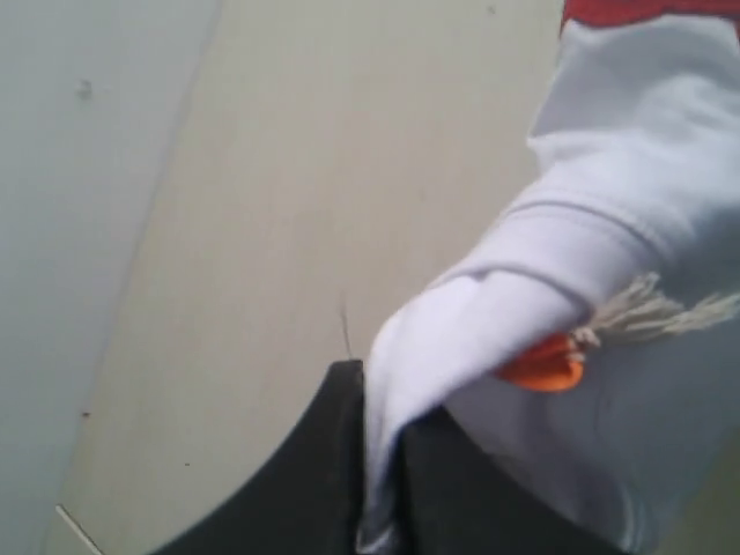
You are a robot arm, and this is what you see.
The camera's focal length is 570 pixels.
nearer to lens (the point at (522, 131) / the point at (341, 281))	The point at (522, 131).
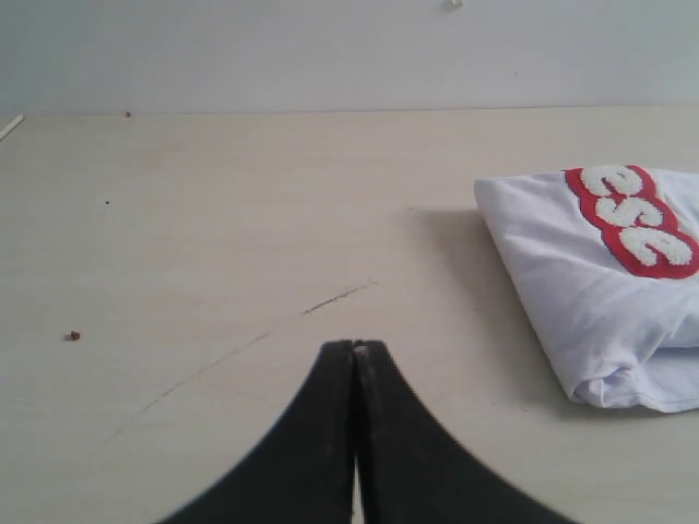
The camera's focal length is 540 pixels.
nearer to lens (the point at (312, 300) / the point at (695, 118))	The point at (312, 300).
